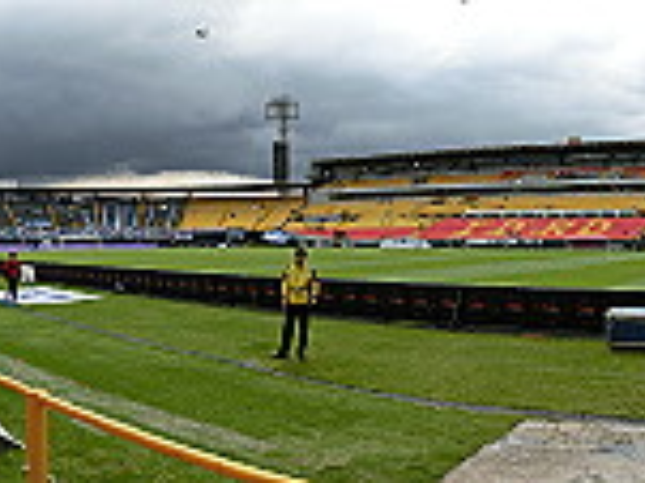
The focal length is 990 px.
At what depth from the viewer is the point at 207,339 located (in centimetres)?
1399

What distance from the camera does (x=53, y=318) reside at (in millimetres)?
16977

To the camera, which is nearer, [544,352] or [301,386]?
[301,386]

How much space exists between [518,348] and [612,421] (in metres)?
4.92

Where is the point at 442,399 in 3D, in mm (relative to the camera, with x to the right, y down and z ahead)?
(1083, 1451, 9175)

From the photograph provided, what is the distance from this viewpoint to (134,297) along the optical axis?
21.9 m

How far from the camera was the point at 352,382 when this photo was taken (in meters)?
10.1

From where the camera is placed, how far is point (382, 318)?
661 inches

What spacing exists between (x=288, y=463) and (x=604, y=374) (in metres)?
5.35

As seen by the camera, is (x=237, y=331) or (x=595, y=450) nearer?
(x=595, y=450)

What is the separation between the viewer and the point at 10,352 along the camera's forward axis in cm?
1238

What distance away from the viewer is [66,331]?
49.0 feet

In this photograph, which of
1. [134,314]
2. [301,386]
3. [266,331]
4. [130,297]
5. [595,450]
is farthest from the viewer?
[130,297]

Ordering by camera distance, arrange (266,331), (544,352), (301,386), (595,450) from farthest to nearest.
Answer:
(266,331) → (544,352) → (301,386) → (595,450)

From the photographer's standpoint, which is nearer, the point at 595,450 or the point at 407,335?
the point at 595,450

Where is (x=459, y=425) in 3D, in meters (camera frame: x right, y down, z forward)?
(1.06, 1.45, 7.87)

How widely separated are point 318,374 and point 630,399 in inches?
128

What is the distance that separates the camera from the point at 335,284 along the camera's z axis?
692 inches

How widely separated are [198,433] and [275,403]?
1.38m

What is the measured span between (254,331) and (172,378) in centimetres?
499

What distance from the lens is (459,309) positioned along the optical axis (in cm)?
1589

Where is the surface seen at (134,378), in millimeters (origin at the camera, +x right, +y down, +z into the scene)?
(-1936, 1397, 10104)

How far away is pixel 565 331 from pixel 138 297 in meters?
10.5
